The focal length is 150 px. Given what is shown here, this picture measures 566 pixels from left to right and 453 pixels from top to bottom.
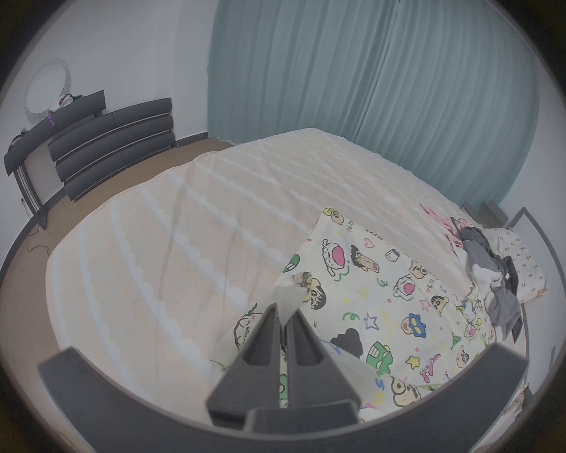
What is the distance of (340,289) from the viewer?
18.4cm

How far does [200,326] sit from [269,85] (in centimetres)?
169.4

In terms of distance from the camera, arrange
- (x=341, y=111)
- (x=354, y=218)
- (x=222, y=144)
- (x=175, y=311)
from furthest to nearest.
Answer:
(x=222, y=144)
(x=341, y=111)
(x=354, y=218)
(x=175, y=311)

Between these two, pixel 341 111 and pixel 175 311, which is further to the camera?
pixel 341 111

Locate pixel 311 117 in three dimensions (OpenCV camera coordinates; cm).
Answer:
(25.4, -94.9, 114.8)

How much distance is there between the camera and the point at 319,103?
3.430 feet

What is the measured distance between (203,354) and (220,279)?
86 mm

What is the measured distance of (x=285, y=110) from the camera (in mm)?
1199

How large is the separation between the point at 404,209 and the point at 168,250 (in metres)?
0.57

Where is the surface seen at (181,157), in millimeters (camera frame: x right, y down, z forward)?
(-999, -687, 1270)

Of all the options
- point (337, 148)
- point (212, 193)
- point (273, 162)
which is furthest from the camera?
point (337, 148)

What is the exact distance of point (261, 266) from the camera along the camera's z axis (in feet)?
0.65

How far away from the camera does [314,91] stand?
1.00 metres

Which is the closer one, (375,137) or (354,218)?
(354,218)

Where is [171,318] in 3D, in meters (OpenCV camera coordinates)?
(-0.118, 0.099, 0.126)

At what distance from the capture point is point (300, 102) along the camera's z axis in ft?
3.64

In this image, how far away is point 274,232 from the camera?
242 mm

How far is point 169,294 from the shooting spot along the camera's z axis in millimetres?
143

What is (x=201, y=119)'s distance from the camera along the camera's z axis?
4.751 feet

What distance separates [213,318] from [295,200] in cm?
25.0

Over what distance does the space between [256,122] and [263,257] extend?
5.365ft

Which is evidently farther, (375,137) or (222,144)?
(222,144)

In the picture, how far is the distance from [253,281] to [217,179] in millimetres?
246
